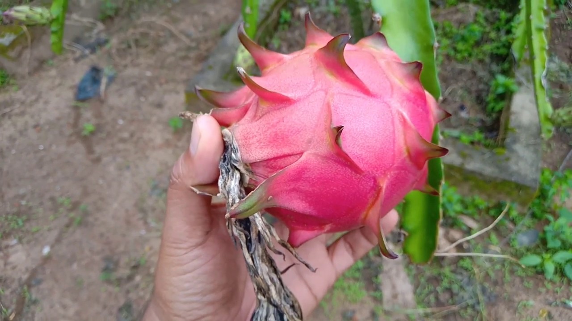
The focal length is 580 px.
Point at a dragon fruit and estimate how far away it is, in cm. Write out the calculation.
Pixel: (329, 133)
Edge pixels: (211, 115), (446, 149)
Apparent size = sqrt((446 - 211)^2 + (149 - 115)^2) = 237 px
Physical size: about 11.5 cm
Depth = focal length * physical size / apparent size = 580 * 11.5 / 237 = 28.1 cm
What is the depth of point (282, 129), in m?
0.280
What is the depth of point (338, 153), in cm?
27.0
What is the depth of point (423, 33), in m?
0.362
